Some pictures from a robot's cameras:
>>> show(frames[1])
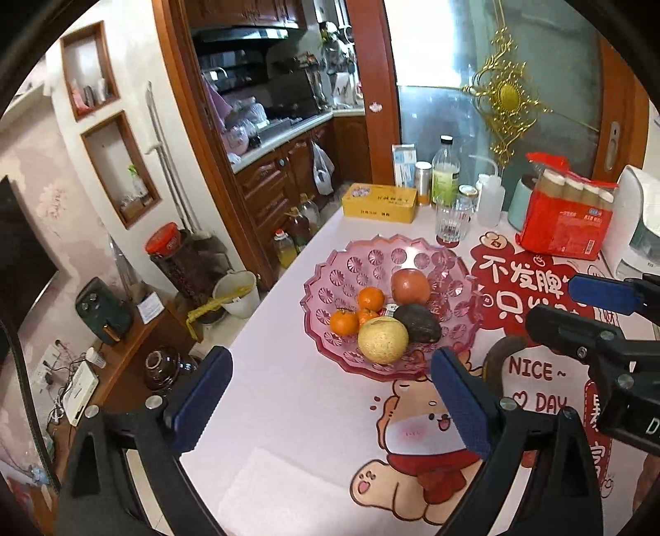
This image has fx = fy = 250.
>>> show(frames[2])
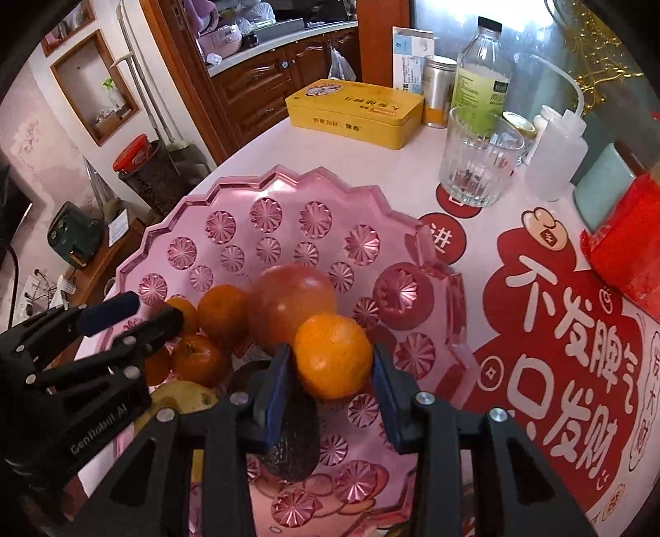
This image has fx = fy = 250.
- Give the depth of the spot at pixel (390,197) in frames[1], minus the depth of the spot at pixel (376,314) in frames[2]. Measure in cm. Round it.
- 43 centimeters
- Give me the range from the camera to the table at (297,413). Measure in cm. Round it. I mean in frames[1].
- About 32 centimeters
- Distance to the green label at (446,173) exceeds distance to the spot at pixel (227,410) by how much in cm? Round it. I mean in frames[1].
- About 19 centimeters
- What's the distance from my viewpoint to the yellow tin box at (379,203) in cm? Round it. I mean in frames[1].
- About 59 centimeters
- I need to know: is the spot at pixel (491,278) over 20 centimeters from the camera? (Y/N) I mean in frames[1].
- Y
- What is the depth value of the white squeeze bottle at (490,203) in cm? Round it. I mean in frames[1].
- About 50 centimeters
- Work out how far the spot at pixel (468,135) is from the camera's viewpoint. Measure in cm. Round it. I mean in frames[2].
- About 17 centimeters
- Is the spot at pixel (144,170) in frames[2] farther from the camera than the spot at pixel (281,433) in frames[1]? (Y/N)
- Y
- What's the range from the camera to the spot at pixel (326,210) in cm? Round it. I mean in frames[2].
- About 18 centimeters
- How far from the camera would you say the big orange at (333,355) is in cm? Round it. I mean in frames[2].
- About 10 centimeters
